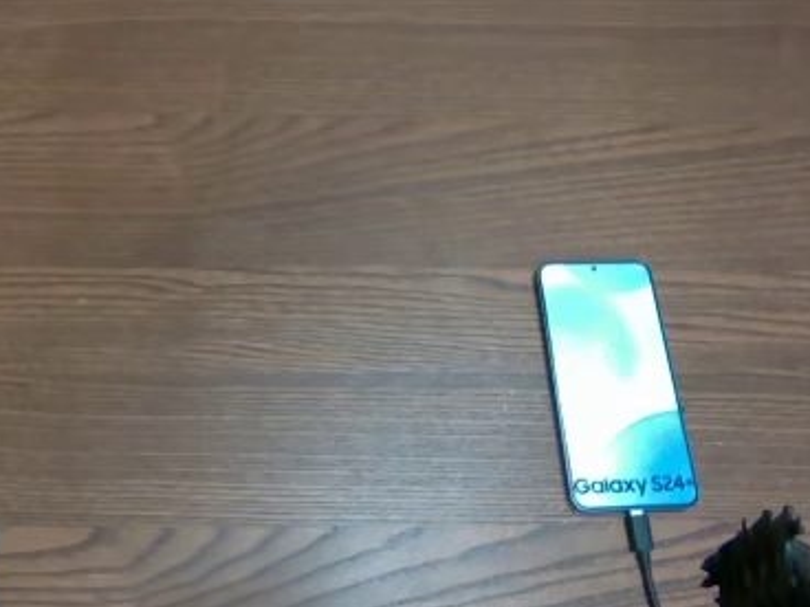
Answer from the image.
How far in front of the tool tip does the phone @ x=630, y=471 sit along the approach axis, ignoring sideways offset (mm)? ~266 millimeters
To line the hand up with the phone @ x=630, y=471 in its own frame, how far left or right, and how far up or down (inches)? 6.8 inches right / 7.7 inches down
